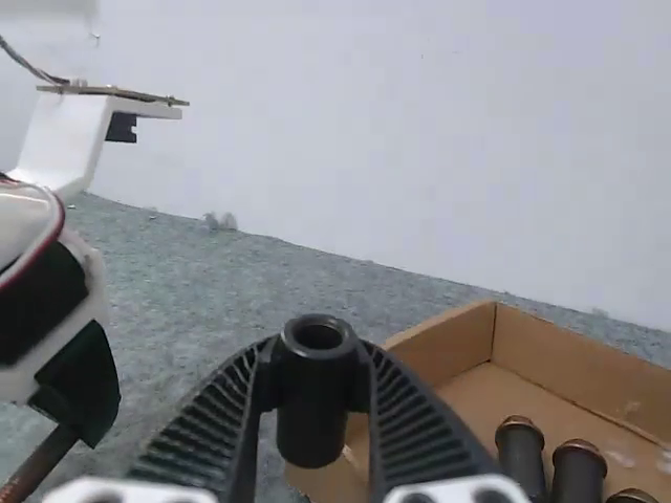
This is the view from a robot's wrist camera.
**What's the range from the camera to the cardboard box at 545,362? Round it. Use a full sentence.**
The camera sees the cardboard box at 545,362 at a depth of 26 centimeters.

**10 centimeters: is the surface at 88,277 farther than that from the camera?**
Yep

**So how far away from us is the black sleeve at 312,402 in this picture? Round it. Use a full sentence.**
In this image, the depth of the black sleeve at 312,402 is roughly 11 centimeters.

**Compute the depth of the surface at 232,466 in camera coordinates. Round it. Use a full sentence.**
The distance between the lens and the surface at 232,466 is 8 centimeters.

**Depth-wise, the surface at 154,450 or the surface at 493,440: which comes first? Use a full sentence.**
Between the surface at 154,450 and the surface at 493,440, the lens is nearest to the surface at 154,450.

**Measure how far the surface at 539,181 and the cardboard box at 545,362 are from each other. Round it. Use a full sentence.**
The actual distance between the surface at 539,181 and the cardboard box at 545,362 is close to 16 centimeters.

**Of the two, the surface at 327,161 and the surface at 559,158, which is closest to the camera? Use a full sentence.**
The nearer to the camera, of the surface at 327,161 and the surface at 559,158, is the surface at 559,158.

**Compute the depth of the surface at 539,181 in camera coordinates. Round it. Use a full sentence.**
The range from the camera to the surface at 539,181 is 36 centimeters.

